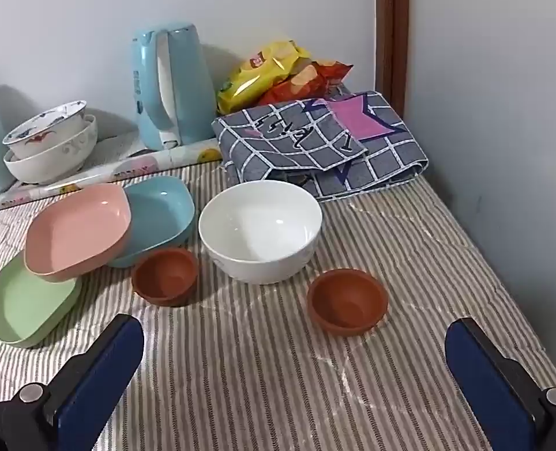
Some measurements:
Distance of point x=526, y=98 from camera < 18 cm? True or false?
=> false
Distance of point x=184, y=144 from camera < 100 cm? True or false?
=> true
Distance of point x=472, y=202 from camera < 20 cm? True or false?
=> false
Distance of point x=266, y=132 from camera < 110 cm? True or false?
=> true
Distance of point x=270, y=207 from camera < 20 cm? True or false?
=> false
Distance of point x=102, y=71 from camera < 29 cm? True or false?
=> false
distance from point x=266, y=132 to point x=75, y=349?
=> 37.4 cm
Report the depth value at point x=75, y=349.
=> 30.7 cm
